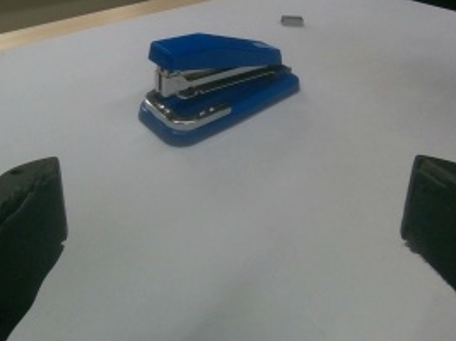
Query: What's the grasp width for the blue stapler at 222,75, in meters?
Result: Approximately 0.069 meters
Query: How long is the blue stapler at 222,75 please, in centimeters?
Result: Approximately 10.9 centimeters
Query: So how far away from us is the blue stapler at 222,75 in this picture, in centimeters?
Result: Approximately 27.2 centimeters
